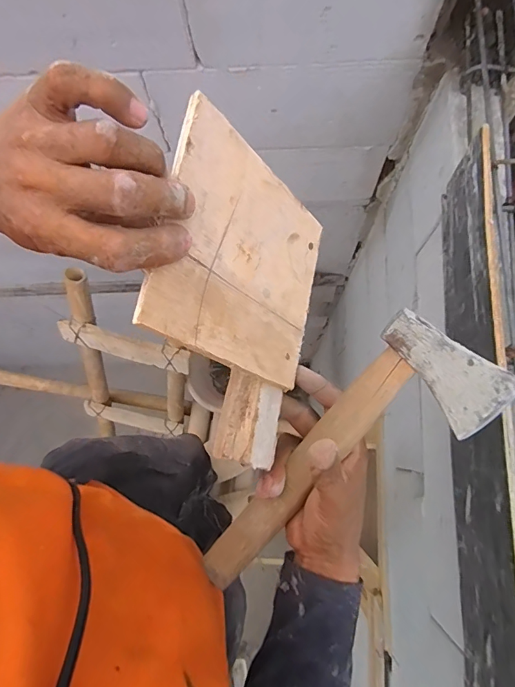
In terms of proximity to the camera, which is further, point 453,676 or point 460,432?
point 453,676

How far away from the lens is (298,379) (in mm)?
372

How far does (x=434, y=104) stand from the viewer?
2.428 feet

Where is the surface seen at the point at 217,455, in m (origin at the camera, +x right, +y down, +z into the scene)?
(-0.031, 0.086, 0.341)

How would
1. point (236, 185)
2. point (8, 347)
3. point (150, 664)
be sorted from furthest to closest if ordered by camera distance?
point (8, 347)
point (236, 185)
point (150, 664)

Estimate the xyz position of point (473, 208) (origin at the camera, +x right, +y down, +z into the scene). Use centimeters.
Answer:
(26.4, -16.5, 54.4)

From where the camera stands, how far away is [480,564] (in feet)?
1.642

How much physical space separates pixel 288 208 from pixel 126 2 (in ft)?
1.566

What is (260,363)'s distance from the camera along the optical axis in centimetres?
32.3

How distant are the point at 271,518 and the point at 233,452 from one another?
8.8 cm

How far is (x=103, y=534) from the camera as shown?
1.095ft

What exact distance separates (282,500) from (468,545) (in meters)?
0.300

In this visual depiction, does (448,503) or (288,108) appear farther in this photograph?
(288,108)

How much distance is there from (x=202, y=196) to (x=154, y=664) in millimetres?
267

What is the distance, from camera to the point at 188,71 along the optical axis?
0.697 metres

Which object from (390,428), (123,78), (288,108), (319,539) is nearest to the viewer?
(319,539)

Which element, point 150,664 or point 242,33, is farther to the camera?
point 242,33

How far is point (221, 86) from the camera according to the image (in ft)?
2.370

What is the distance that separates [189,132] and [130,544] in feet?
0.992

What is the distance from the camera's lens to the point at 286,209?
34.5 cm

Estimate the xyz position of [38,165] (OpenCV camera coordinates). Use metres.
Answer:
(-0.107, -0.087, 0.218)

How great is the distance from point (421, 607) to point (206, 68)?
3.034 ft

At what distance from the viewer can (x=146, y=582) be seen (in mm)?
314
